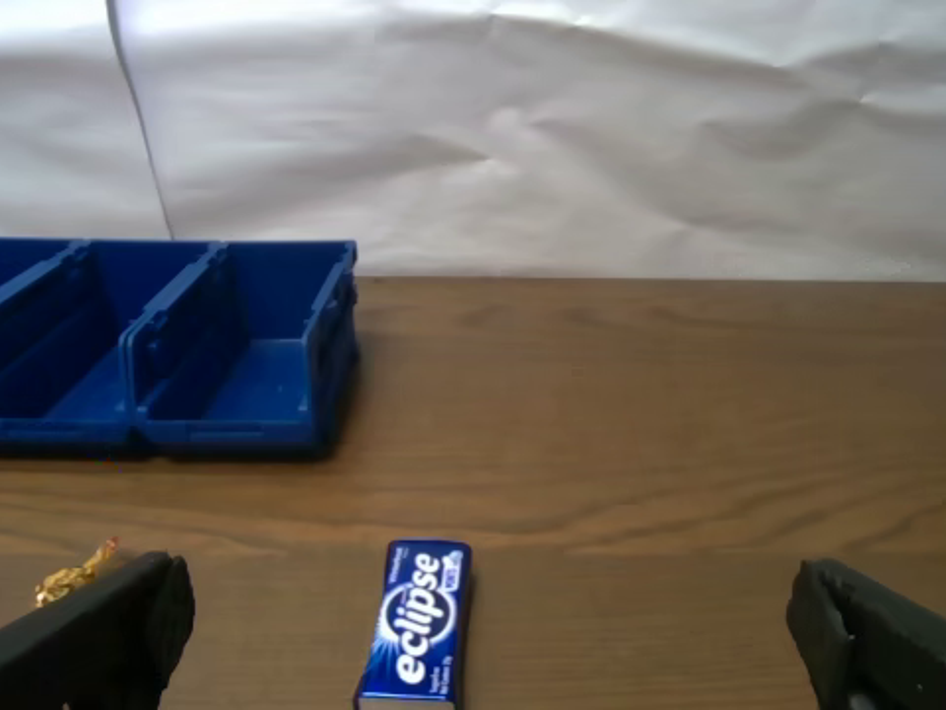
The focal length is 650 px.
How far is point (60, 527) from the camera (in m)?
0.33
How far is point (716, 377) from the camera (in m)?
0.46
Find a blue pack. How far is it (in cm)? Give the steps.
Location: (410, 679)
Edge pixels: (377, 623), (464, 630)
Span in pixels = √((464 - 377)² + (630 - 623)²) = 87 px
Physical span ≈ 3.4 cm
Depth = focal length × physical span / span in pixels = 650 × 3.4 / 87 = 25.4 cm
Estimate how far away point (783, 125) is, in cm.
53.3
